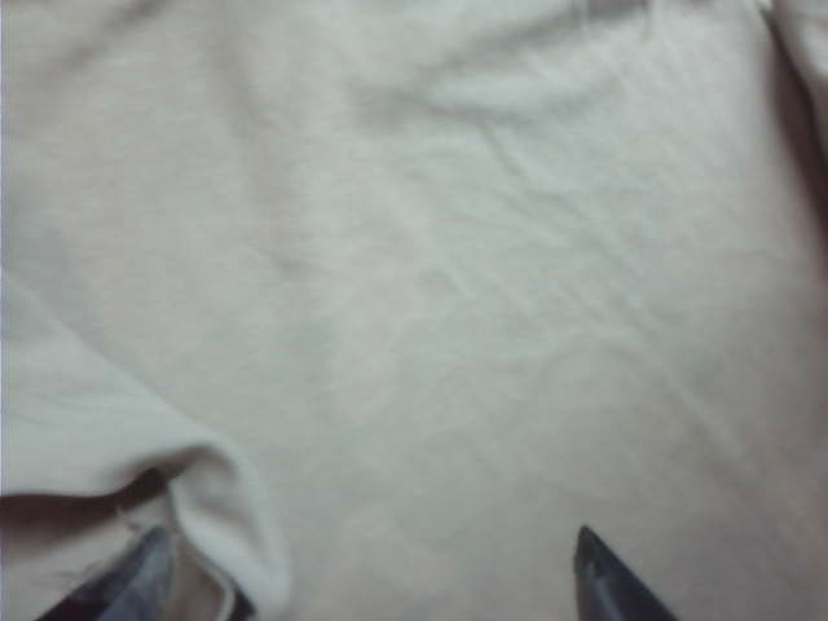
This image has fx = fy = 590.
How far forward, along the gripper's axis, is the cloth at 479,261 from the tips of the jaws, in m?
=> I'd say 0.118 m.
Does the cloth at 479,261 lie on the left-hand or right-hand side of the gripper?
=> I'd say right.
